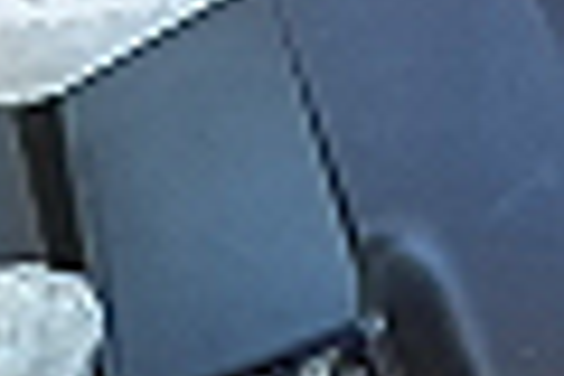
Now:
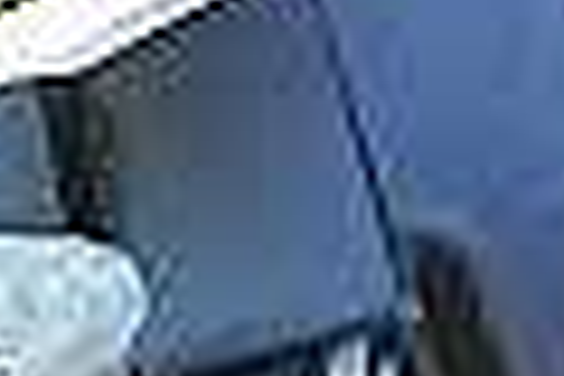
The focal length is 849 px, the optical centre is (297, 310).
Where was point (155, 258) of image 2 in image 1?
[126, 280]
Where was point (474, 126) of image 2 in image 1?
[435, 140]
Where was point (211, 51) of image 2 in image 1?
[183, 70]
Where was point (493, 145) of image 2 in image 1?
[453, 158]
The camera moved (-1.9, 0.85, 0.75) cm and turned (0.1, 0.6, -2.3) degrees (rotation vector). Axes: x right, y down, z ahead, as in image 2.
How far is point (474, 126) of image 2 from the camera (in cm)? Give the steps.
Match in image 1: (435, 140)
Lens distortion: small
Without the rotation = (435, 140) rotated by (-0.1, -0.6, 2.3) degrees = (433, 147)
Parallax in x = 433 - 474 = -41 px
Pixels from centre = 433 - 297 = 136 px
Depth = (focal length * move right - pixels from centre * move ahead) / parallax = (849 * (-1.9) - 136 * 0.75) / (-41) = (-1613.1 - 102) / (-41) = -1715.1 / (-41) = 41.8 cm
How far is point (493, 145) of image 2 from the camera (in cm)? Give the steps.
Match in image 1: (453, 158)
Lens distortion: small
Without the rotation = (453, 158) rotated by (-0.1, -0.6, 2.3) degrees = (450, 166)
Parallax in x = 450 - 493 = -43 px
Pixels from centre = 450 - 297 = 153 px
Depth = (focal length * move right - pixels from centre * move ahead) / parallax = (849 * (-1.9) - 153 * 0.75) / (-43) = (-1613.1 - 114.75) / (-43) = -1727.85 / (-43) = 40.2 cm
